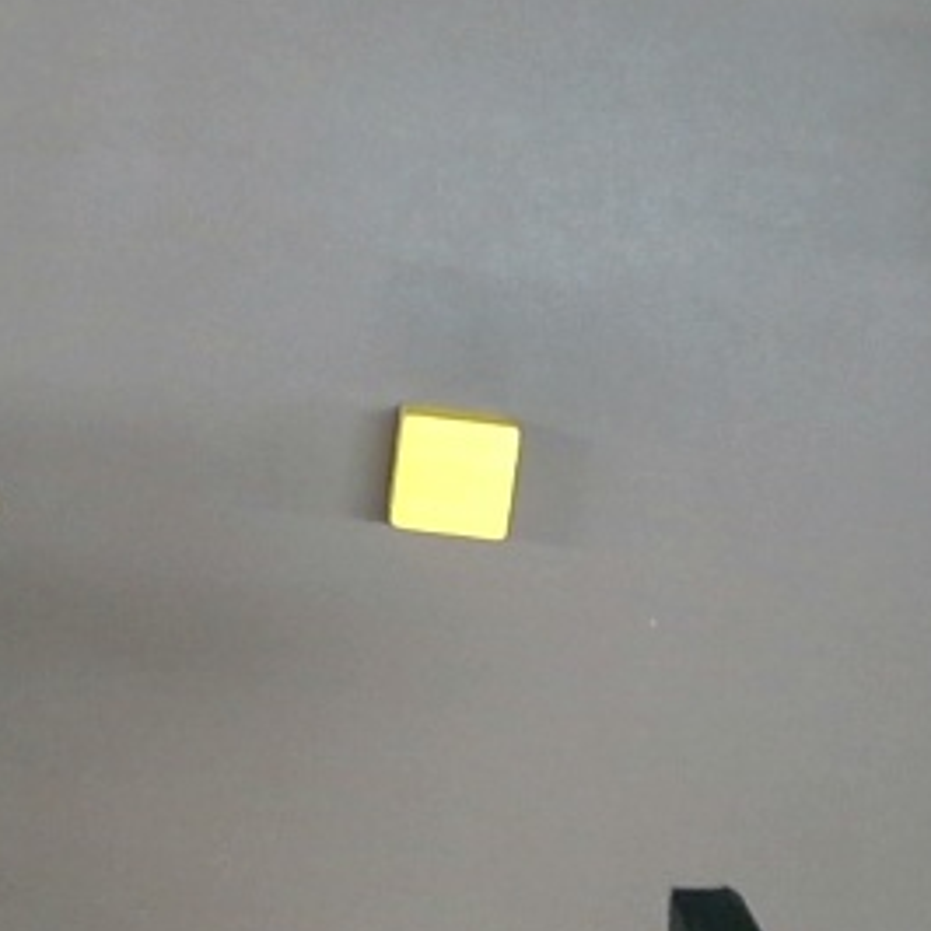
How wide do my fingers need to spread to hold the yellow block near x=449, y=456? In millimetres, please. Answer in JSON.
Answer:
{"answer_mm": 50}
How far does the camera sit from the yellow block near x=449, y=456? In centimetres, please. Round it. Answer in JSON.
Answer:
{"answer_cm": 57}
